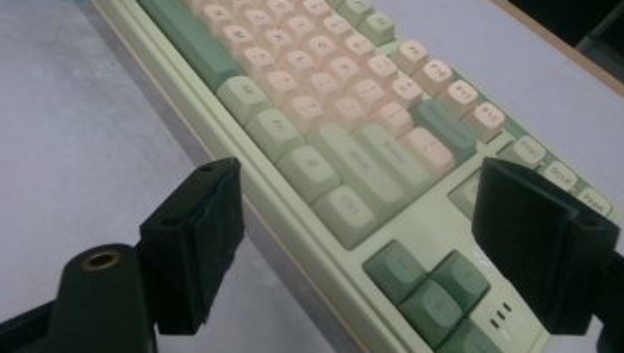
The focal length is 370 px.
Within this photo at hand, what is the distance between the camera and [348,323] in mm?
136

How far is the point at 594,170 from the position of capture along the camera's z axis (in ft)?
0.844

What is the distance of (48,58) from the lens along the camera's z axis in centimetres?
18.5

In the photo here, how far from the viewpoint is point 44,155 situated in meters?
0.154

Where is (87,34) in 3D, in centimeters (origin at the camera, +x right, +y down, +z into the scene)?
(-12.0, -7.6, 20.1)

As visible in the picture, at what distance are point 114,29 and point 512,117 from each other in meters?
0.229

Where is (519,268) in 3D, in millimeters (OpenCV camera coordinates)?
(48, 21, 82)

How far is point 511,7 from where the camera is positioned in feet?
1.480

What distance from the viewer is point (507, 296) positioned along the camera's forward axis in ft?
0.471

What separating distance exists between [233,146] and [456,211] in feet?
0.335

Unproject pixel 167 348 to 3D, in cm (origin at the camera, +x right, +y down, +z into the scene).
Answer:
(-4.8, 5.7, 12.5)

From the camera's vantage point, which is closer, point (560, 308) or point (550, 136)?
point (560, 308)

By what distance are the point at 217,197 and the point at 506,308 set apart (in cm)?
12.2

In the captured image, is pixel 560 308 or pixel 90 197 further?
pixel 90 197

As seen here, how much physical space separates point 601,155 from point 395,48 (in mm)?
189

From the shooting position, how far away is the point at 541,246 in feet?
0.246

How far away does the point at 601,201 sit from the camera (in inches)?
6.69

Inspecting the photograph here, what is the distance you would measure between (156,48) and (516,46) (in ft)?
1.062

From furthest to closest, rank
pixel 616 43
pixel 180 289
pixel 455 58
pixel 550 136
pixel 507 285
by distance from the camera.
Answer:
pixel 616 43
pixel 455 58
pixel 550 136
pixel 507 285
pixel 180 289

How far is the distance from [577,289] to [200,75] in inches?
6.46

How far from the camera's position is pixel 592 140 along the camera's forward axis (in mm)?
281

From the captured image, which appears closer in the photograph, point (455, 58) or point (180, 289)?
point (180, 289)

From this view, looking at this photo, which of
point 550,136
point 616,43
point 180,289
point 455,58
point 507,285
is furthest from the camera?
point 616,43
